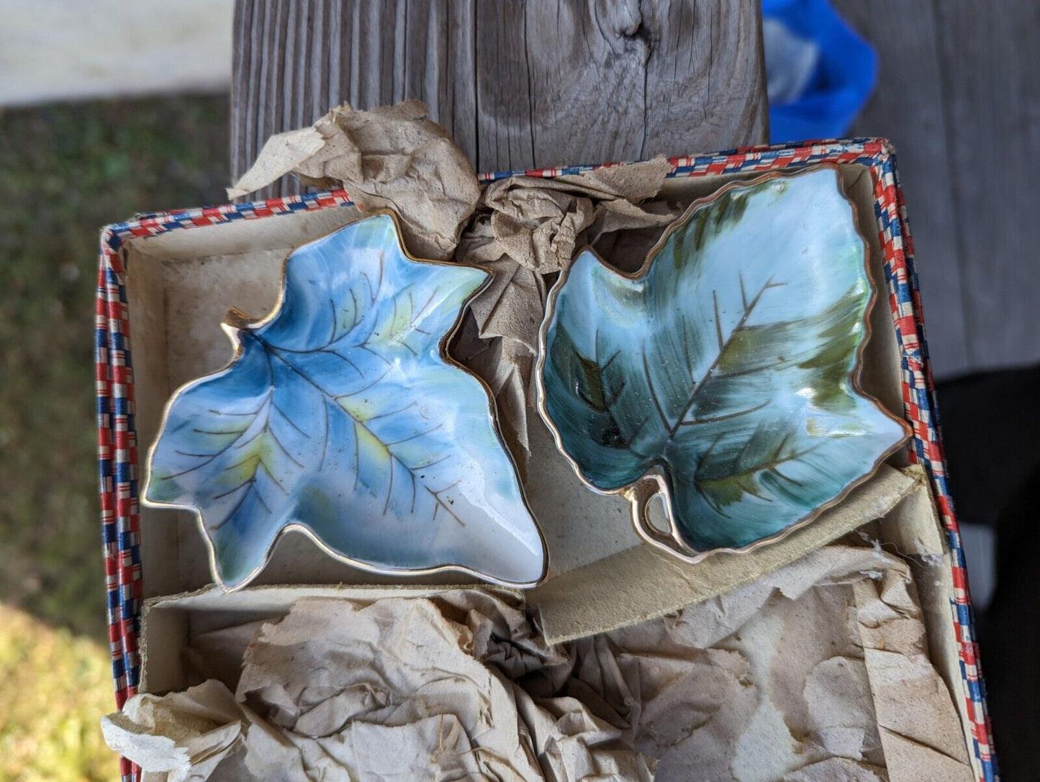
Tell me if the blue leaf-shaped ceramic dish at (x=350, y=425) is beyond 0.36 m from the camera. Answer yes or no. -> No
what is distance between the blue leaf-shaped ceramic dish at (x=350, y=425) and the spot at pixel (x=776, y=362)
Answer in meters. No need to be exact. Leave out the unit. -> 0.09
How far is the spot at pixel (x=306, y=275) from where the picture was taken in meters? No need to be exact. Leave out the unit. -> 0.18
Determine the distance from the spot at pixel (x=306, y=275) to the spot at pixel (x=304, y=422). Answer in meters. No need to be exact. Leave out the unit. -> 0.03
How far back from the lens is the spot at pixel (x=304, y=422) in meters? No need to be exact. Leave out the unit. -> 0.18
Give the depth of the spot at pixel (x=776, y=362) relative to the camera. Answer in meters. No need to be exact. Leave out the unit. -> 0.18
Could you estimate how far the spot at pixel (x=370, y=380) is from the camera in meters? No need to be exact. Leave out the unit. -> 0.18
